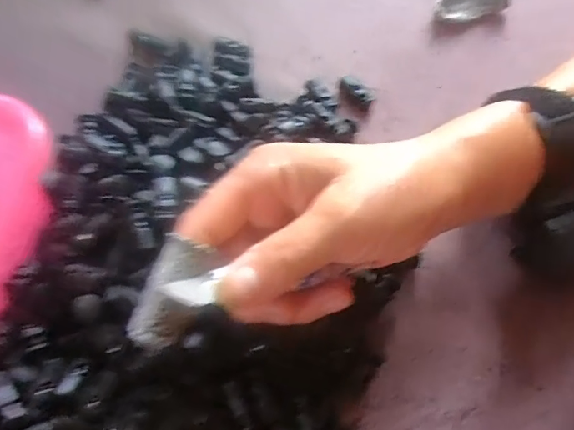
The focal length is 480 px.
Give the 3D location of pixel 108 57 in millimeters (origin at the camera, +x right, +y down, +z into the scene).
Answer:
(-124, -109, 334)

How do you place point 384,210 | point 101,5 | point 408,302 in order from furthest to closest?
1. point 101,5
2. point 408,302
3. point 384,210

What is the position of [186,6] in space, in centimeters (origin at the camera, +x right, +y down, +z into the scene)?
(-7.4, -15.5, 35.6)

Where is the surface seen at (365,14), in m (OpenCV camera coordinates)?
(0.059, -0.149, 0.358)

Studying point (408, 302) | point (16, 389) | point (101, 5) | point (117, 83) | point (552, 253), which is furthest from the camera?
point (101, 5)

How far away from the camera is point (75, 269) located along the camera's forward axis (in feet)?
0.767

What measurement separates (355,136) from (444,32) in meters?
0.116

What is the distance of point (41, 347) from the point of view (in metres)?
0.234

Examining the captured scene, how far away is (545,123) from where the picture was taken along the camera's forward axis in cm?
23.1

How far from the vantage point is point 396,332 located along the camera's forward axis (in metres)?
0.264

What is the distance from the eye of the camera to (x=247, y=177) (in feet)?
0.665

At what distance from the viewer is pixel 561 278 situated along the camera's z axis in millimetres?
245

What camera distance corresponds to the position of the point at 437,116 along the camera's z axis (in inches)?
12.81

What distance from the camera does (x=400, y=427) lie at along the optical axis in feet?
0.801

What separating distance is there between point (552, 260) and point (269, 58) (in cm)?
22.2

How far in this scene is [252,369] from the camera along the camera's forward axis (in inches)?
9.23

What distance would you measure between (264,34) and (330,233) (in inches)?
8.39

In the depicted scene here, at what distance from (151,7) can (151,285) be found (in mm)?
250

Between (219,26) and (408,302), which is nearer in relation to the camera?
(408,302)

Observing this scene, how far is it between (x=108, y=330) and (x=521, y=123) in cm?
22.3

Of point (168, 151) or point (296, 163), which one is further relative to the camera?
point (168, 151)

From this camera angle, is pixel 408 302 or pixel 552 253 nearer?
pixel 552 253

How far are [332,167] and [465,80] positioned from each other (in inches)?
7.59
